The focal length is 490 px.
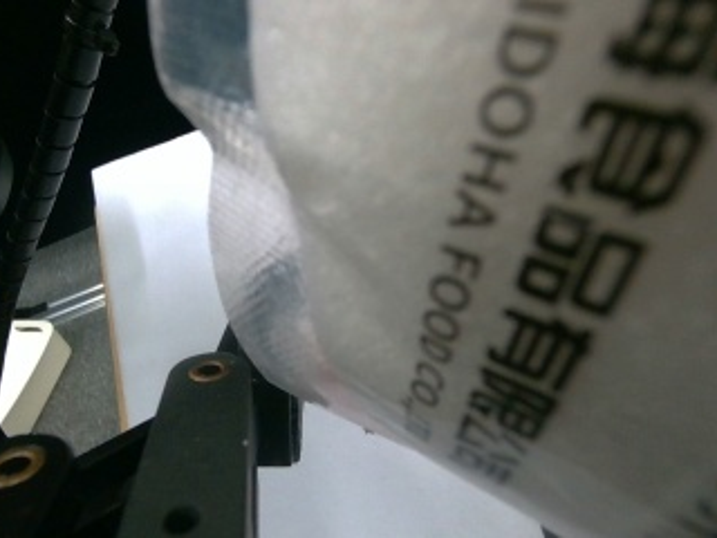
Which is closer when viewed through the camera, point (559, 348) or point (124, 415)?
point (559, 348)

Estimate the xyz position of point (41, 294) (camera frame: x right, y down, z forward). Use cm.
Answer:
(-81.8, 6.6, 120.8)

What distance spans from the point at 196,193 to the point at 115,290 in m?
0.085

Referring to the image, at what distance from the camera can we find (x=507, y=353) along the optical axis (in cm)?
5.3

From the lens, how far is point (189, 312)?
0.843ft

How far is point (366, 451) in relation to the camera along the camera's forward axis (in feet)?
0.643

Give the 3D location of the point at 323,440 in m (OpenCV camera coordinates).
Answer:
(-0.015, 0.071, 0.201)

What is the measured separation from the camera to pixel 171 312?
10.19 inches

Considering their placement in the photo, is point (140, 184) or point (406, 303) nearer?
point (406, 303)

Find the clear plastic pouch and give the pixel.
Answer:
[532,225]

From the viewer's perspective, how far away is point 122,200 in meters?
0.329

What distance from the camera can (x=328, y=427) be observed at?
0.205 m

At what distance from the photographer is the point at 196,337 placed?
0.245 meters

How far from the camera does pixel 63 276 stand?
1.243 m

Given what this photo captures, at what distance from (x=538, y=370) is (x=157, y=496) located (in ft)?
0.153

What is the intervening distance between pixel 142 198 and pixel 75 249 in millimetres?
1164

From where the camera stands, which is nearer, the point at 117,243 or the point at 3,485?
the point at 3,485
